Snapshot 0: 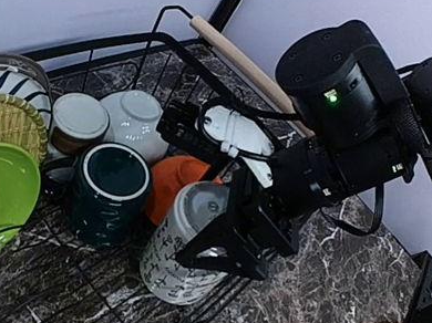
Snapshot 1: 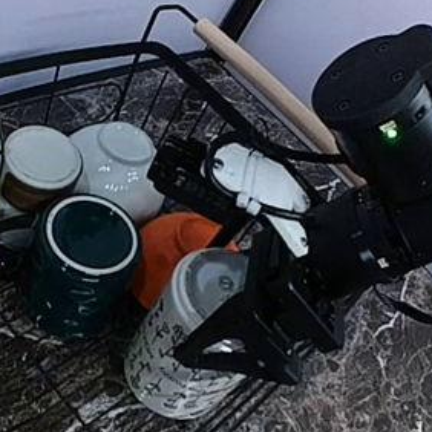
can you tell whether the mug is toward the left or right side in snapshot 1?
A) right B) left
B
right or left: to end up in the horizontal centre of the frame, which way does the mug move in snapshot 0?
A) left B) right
B
